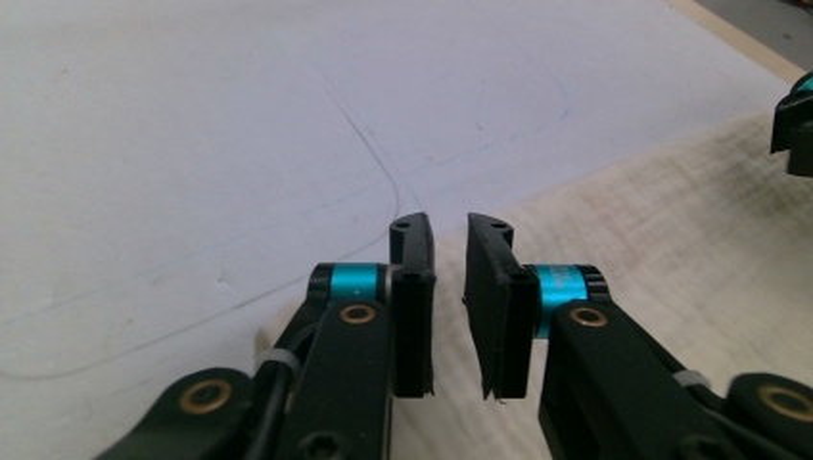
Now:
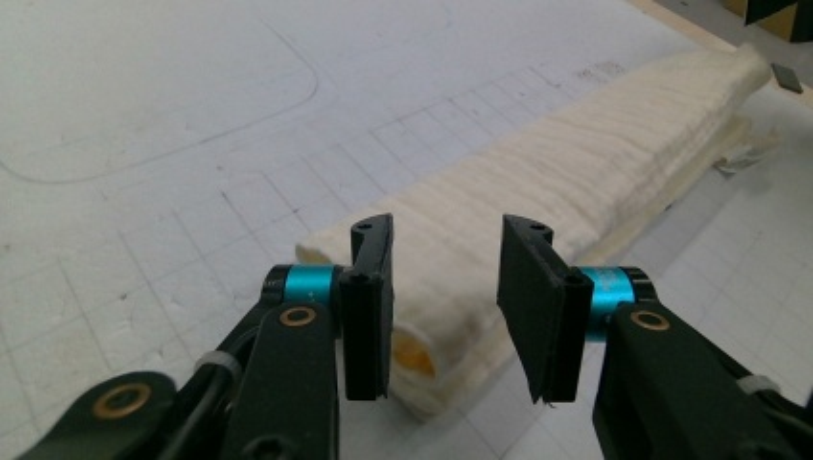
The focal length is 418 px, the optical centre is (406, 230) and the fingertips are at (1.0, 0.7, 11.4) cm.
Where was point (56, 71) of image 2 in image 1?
[71, 177]
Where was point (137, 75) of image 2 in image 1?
[169, 187]
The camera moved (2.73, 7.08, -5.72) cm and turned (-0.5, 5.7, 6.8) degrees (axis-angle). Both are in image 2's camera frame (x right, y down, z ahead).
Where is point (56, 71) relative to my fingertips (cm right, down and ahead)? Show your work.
Same point in image 1: (71, 177)
Lens distortion: small
Corrected for the turn = (71, 177) rotated by (0.5, -5.7, -6.8) degrees = (-8, 215)
Disparity in y = 215 - 71 = 144 px
Pixels from centre = 215 - 230 = -15 px
Depth = (focal length · move down - pixels from centre · move ahead) / disparity = (418 · 7.08 - (-15) · (-5.72)) / 144 = (2959.44 - 85.8) / 144 = 2873.64 / 144 = 20.0 cm
Right of the camera ≈ -17.0 cm
Down from the camera ≈ -7.6 cm
Offset = (right, down, depth) - fingertips = (-17.0, -7.6, 20.0) - (1.0, 0.7, 11.4) = (-18.0, -8.3, 8.6) cm
Between the fingers? no
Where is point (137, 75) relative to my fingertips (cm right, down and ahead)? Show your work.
Same point in image 1: (169, 187)
Lens distortion: small
Corrected for the turn = (169, 187) rotated by (0.5, -5.7, -6.8) degrees = (106, 213)
Disparity in y = 213 - 75 = 138 px
Pixels from centre = 213 - 230 = -17 px
Depth = (focal length · move down - pixels from centre · move ahead) / disparity = (418 · 7.08 - (-17) · (-5.72)) / 138 = (2959.44 - 97.24) / 138 = 2862.2 / 138 = 20.7 cm
Right of the camera ≈ -13.5 cm
Down from the camera ≈ -7.7 cm
Offset = (right, down, depth) - fingertips = (-13.5, -7.7, 20.7) - (1.0, 0.7, 11.4) = (-14.5, -8.4, 9.3) cm
Between the fingers? no
